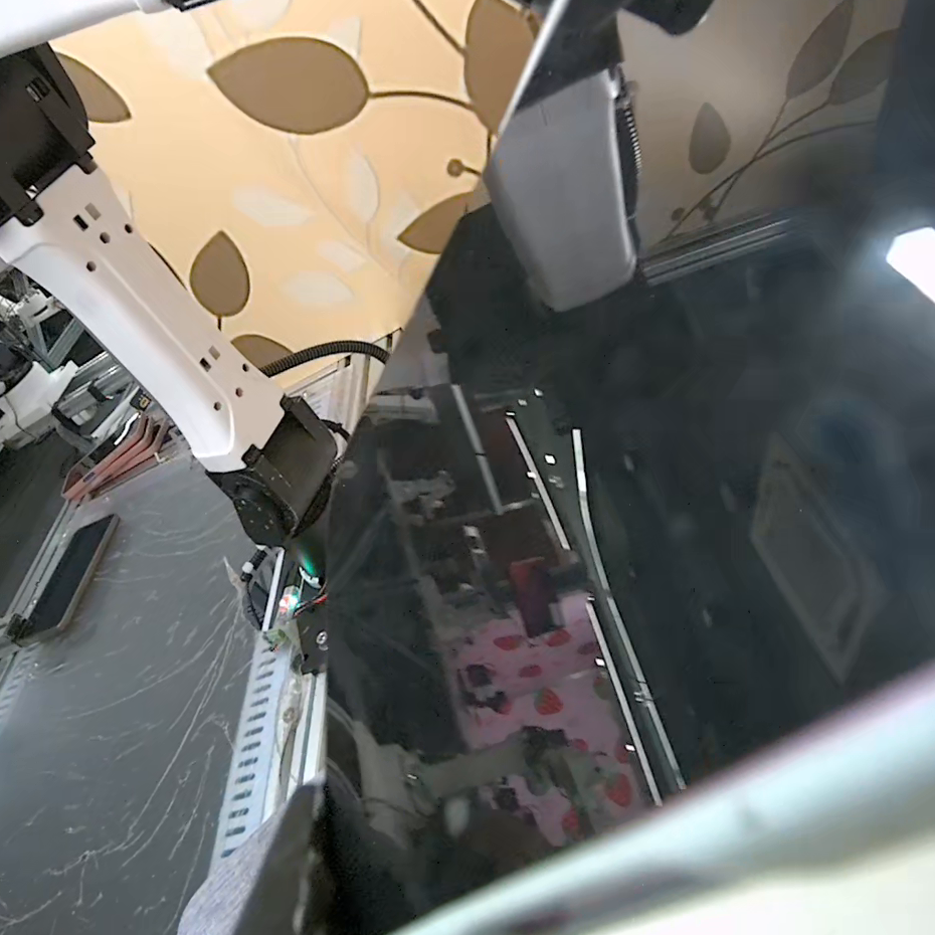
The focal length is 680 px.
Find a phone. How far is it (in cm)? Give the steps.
Pixel: (49, 616)
Endpoints: (36, 639), (105, 517)
Size in the image = sqrt((105 - 36)**2 + (639 - 517)**2) = 140 px
True size ~ 16.3 cm
Depth = focal length * true size / size in the image = 680 * 16.3 / 140 = 79.2 cm
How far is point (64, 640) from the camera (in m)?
0.750
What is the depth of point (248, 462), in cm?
46.2
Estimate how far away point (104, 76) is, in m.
0.657
